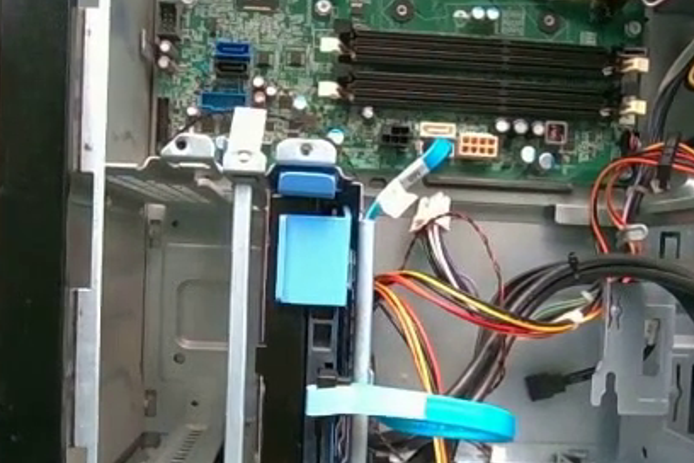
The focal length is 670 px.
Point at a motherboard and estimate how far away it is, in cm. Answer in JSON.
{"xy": [366, 5], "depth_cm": 33.3}
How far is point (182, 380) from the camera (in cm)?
35.1
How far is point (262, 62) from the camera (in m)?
0.329
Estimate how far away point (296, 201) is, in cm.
20.3
